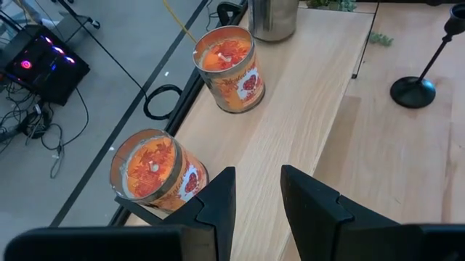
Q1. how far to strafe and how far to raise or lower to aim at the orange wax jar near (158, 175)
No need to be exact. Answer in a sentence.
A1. Slide 3 in to the left and 3 in down.

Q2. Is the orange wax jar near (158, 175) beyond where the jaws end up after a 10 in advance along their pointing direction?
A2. No.

